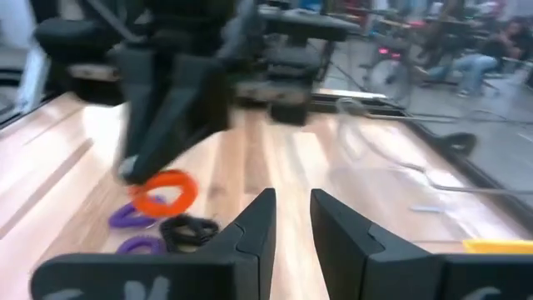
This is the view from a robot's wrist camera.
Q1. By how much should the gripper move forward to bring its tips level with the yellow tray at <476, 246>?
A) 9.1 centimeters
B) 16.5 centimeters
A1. A) 9.1 centimeters

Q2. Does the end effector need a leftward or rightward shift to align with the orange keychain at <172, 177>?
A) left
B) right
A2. A) left

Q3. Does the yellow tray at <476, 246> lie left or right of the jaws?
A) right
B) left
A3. A) right

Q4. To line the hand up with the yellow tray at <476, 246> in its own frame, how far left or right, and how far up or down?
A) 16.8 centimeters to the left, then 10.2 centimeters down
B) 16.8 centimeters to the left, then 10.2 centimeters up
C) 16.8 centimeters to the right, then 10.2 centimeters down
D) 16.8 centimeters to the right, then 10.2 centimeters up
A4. C) 16.8 centimeters to the right, then 10.2 centimeters down

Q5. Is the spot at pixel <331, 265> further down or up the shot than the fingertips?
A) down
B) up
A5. A) down

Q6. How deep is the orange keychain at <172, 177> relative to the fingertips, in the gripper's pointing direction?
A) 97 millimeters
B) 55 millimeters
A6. B) 55 millimeters

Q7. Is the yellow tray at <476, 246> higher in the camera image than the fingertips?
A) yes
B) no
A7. B) no

